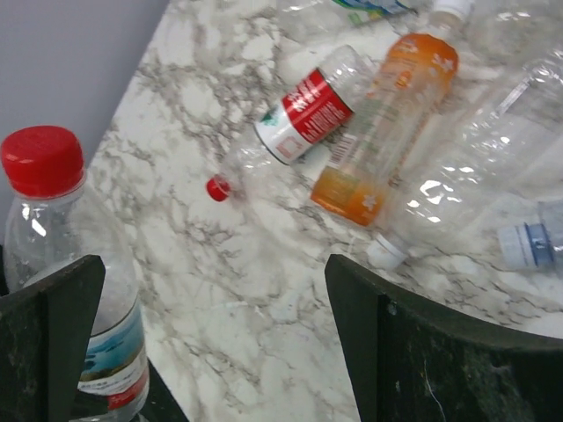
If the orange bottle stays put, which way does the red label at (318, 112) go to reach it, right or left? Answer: Right.
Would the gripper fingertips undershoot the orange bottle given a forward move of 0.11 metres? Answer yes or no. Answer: Yes.
